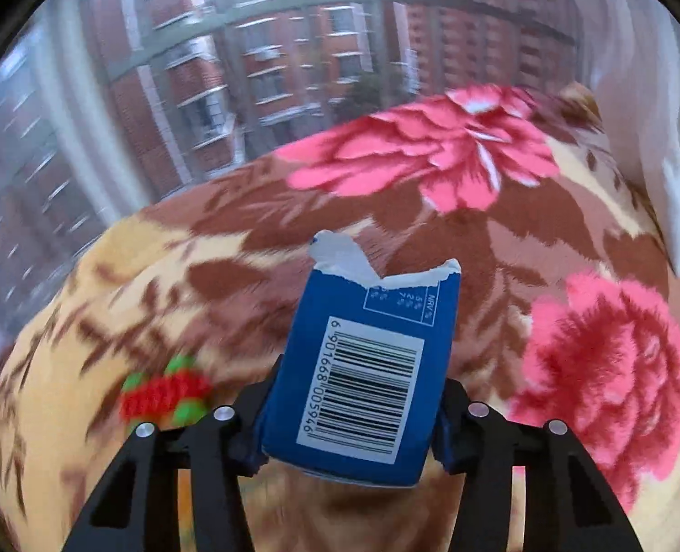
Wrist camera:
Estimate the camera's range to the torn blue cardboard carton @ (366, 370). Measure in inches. Depth: 2.9 inches.
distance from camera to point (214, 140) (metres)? About 0.324 metres from the camera.
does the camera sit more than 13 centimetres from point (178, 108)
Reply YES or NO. YES.
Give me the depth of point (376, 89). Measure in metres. I'd say 0.373 metres.
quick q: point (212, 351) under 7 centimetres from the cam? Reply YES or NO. NO.
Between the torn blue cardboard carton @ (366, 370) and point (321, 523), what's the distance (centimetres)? Close to 8.5 centimetres.
